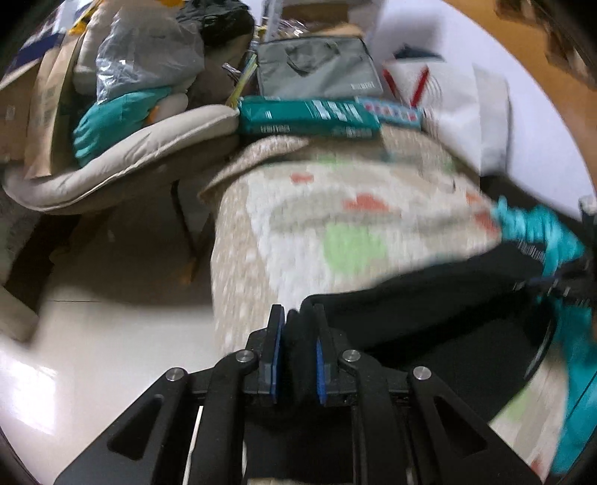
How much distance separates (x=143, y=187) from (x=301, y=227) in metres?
0.300

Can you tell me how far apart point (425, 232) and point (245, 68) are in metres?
0.728

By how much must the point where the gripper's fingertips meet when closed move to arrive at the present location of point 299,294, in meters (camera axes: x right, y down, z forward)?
(0.002, 0.010, 0.104)

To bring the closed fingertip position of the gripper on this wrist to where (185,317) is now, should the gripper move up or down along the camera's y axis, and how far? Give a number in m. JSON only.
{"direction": "down", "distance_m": 0.143}

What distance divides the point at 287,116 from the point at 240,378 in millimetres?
477

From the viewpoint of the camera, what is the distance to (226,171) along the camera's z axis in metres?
0.384

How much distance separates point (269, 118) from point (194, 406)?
0.478 metres

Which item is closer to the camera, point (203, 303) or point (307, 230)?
point (307, 230)

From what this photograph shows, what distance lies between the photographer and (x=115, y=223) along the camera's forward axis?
29.84 inches

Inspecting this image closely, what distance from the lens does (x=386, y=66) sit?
1.663 ft

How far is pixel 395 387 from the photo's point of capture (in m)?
0.066

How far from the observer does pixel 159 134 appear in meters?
0.305

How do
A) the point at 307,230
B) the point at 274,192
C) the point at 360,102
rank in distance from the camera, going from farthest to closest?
the point at 360,102
the point at 274,192
the point at 307,230

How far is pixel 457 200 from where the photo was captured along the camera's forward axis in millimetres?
429

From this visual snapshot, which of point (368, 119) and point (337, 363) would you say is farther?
point (368, 119)

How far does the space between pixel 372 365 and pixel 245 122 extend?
470 mm

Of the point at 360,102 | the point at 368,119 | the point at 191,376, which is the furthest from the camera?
the point at 360,102

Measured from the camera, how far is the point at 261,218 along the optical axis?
0.316 m

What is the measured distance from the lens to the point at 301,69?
55.4cm

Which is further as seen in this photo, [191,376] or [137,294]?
[137,294]

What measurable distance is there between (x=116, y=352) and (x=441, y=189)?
3.037 ft

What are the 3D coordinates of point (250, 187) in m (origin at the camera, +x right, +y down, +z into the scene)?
(-0.079, -0.106, 0.368)

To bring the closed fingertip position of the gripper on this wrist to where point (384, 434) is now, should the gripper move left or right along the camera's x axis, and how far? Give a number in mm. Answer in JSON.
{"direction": "right", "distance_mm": 23}

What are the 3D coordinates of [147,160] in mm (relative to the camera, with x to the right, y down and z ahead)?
(-252, -153, 303)

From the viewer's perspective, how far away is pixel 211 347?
50.7cm

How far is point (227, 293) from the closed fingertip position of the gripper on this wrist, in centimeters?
15.9

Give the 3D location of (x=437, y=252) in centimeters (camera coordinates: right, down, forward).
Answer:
(22.0, 0.1, 31.3)
